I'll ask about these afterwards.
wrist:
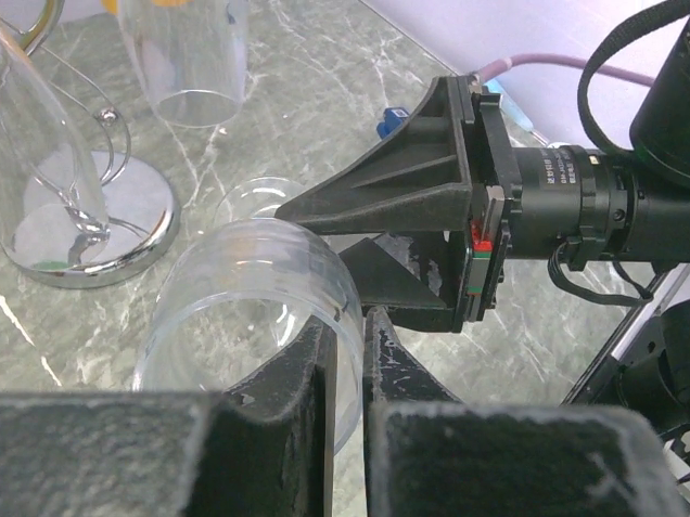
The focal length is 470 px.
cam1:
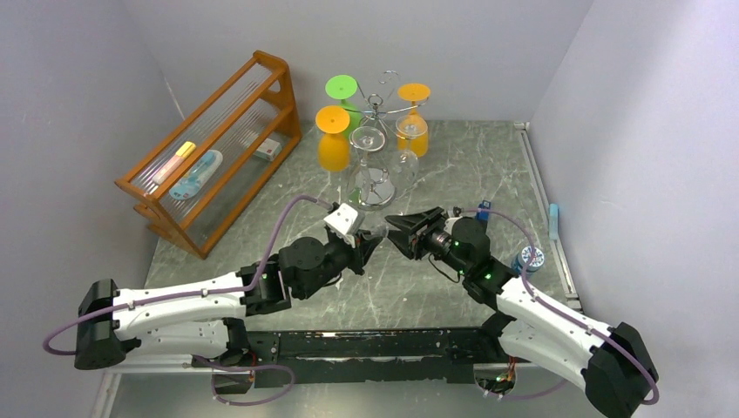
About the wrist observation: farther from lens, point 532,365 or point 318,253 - point 532,365
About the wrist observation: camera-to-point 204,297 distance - 0.149m
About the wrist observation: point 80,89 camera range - 0.537m
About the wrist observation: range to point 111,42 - 0.586m
